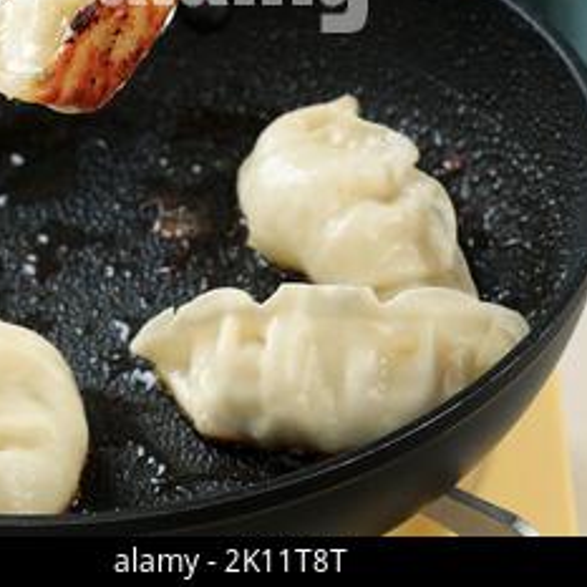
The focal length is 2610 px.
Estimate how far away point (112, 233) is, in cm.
71.7
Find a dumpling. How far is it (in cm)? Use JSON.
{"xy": [323, 359], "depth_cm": 65.3}
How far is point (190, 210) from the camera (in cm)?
72.3
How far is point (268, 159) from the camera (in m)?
0.720
